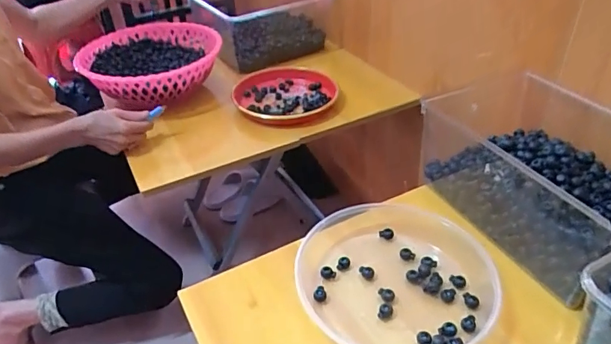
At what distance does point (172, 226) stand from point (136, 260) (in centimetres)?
43.5

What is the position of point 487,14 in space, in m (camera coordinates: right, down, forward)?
(0.478, -0.415, 1.224)

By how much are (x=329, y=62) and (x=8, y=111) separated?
0.766 metres

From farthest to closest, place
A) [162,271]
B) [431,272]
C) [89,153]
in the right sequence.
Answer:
[162,271] → [89,153] → [431,272]

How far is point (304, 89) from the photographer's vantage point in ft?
3.301

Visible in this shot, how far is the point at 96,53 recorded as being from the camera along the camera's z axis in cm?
100.4

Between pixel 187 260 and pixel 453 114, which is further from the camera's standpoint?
pixel 187 260

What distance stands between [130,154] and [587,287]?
0.739m

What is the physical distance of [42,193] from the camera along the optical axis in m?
0.864

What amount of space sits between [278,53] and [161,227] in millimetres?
664

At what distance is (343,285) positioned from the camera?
0.582 metres

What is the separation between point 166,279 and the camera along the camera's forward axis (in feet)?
3.377

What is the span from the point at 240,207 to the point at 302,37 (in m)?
0.576

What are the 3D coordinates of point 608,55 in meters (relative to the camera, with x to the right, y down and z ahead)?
(0.400, -0.154, 0.625)

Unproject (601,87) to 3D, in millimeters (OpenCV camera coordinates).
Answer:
(401, -115, 644)

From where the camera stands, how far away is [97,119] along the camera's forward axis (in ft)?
2.617

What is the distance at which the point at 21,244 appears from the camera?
918 millimetres

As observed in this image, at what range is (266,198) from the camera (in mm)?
1438

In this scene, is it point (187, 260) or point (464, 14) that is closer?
point (464, 14)

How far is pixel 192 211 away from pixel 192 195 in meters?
0.069

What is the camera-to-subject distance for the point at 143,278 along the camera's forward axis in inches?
40.21

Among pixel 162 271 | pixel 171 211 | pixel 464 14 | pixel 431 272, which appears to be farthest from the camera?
pixel 171 211
